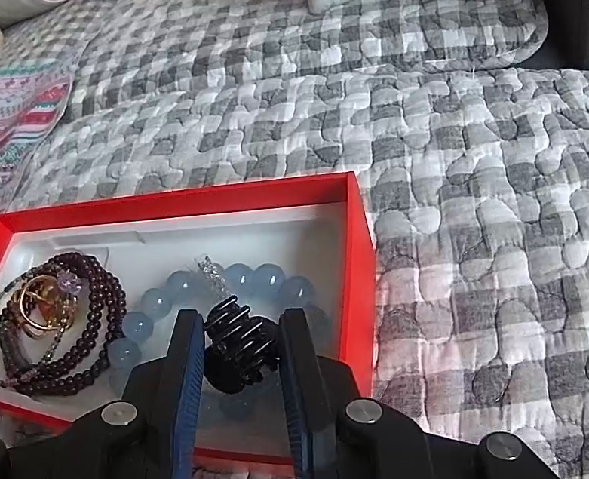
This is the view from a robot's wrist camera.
<question>Which is further off, the point at column 556, row 53 or the point at column 135, row 48?</question>
<answer>point at column 135, row 48</answer>
<question>is the point at column 124, row 320 closer than 200 mm to the camera
Return a boolean.</question>
<answer>true</answer>
<question>How far does the camera sit from the point at column 4, row 466 in millimeters?</question>
<answer>62</answer>
